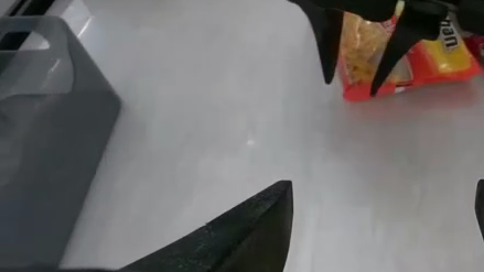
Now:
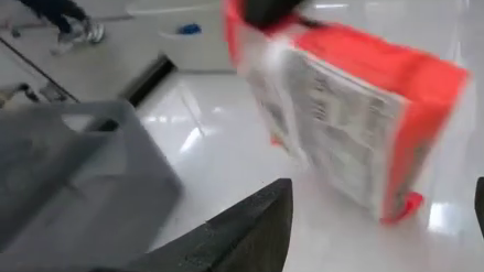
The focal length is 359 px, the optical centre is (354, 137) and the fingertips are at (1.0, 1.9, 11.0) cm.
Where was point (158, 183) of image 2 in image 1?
[98, 97]
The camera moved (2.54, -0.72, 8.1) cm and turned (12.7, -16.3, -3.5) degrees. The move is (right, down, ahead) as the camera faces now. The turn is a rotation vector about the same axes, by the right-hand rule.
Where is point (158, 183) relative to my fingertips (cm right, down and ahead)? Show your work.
Match in image 1: (98, 97)
Lens distortion: small
Corrected for the turn = (98, 97) rotated by (-12.7, 16.3, 3.5) degrees = (230, 167)
Shift in x = 230 − 158 = 72 px
Pixels from centre = 230 − 354 = -124 px
Depth = (focal length × move right − pixels from centre × move ahead) / shift = (359 × 2.54 − (-124) × 8.1) / 72 = (911.86 − (-1004.4)) / 72 = 1916.26 / 72 = 26.6 cm
Right of the camera ≈ -14.8 cm
Down from the camera ≈ 3.4 cm
From the fingertips = (right, down, depth) − fingertips = (-14.8, 3.4, 26.6) − (1.0, 1.9, 11.0) = (-15.8, 1.5, 15.6) cm
Between the fingers? no
